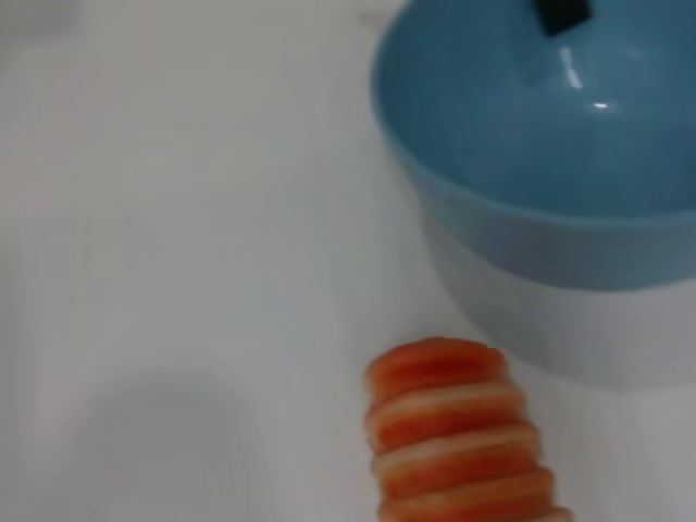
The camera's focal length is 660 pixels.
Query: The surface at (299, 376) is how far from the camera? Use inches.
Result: 10.0
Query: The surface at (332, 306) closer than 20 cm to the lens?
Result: No.
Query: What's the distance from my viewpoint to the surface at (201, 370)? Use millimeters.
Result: 252
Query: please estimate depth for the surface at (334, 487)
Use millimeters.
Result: 238
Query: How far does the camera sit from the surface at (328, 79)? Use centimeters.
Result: 32.4
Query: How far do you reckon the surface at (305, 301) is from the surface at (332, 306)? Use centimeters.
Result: 1.1
